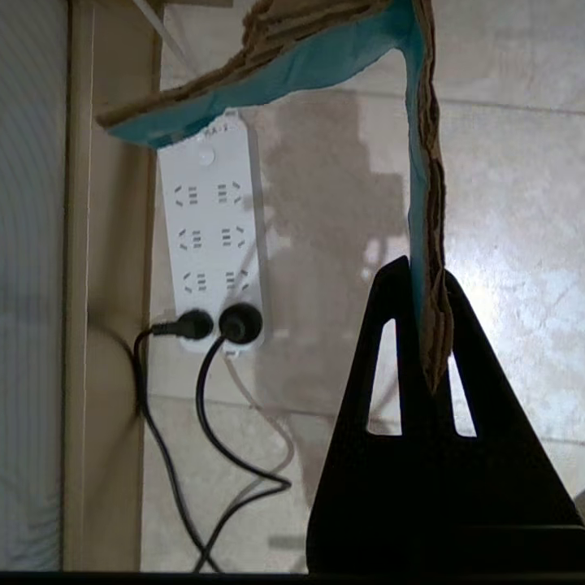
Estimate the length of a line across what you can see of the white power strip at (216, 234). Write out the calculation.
Physical span: about 8.8 cm
Endpoints: (168, 240), (259, 230)
Apparent span = sqrt((259 - 168)^2 + (240 - 230)^2) = 92 px
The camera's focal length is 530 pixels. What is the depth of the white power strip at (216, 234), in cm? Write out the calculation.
Depth = focal length * physical span / apparent span = 530 * 8.8 / 92 = 50.7 cm
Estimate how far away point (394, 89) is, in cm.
50.6
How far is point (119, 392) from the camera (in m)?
0.518
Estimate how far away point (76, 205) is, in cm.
42.1
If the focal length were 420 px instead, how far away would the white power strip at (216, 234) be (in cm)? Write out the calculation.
Depth = focal length * physical span / apparent span = 420 * 8.8 / 92 = 40.2 cm
